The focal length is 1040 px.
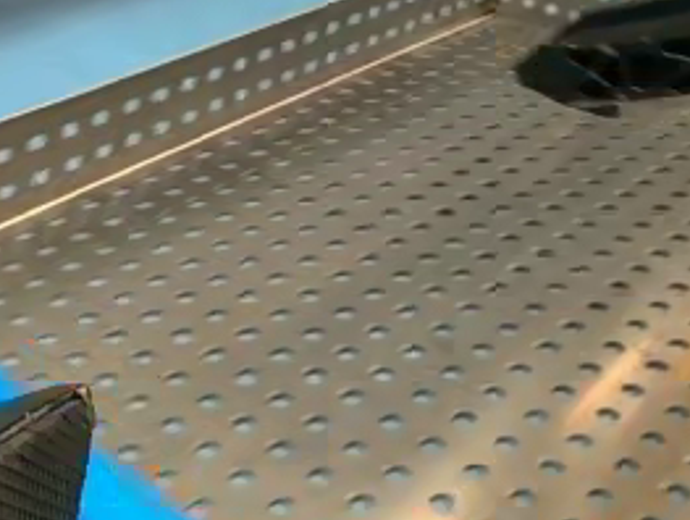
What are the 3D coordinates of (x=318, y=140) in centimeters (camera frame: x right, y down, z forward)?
(-1.1, -5.0, 43.7)

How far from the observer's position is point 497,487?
0.885ft

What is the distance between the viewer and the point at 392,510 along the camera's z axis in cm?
26.1

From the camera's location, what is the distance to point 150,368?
30.6 centimetres

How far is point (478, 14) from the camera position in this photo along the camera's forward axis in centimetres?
56.6

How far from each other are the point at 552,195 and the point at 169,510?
0.829ft

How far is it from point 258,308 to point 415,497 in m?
0.10

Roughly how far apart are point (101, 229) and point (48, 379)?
8.9 centimetres

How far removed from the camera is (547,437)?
0.29 meters

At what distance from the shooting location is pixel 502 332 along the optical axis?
0.33 meters

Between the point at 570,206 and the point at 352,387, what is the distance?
0.14 metres

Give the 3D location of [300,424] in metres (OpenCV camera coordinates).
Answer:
(-0.013, 0.046, 0.289)

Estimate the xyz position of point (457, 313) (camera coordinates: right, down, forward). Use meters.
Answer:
(0.036, 0.018, 0.334)

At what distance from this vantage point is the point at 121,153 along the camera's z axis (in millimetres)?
410

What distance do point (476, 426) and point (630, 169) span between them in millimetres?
174

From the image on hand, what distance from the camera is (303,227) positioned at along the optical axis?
37.9 cm

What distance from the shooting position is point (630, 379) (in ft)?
1.01

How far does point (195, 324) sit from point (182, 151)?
124mm
